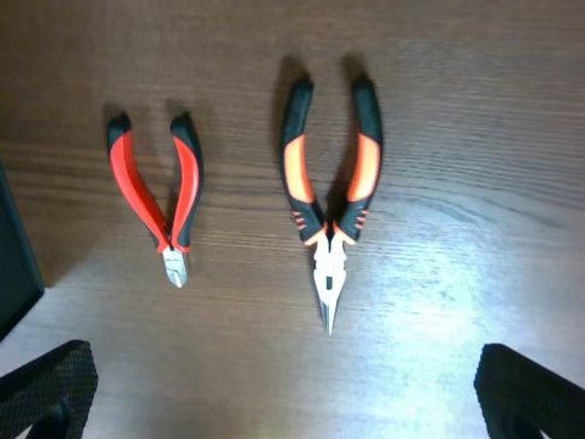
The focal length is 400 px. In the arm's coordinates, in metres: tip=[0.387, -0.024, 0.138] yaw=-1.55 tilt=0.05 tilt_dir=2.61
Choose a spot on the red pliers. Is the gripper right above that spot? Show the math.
Red pliers: at (173, 244)
Going straight down, the gripper lands at: (293, 174)
Offset right in the picture ~ -0.072 m
Offset up in the picture ~ -0.050 m
Picture right, in the arm's axes = (cos(yaw), sin(yaw)) = (cos(-1.55), sin(-1.55)) = (0.021, -1.000)
Picture up, in the arm's axes = (-sin(yaw), cos(yaw)) = (1.000, 0.021)
Move = offset right * picture right + offset up * picture up = -0.072 * (0.021, -1.000) + (-0.050) * (1.000, 0.021) = (-0.052, 0.071) m
Goal = tip + move = (0.387, -0.024) + (-0.052, 0.071) = (0.335, 0.047) m
Distance to move = sqrt((-0.052)**2 + 0.071**2) = 0.088 m
Lined up (within 0.02 m)? 0.088 >= 0.02, so no
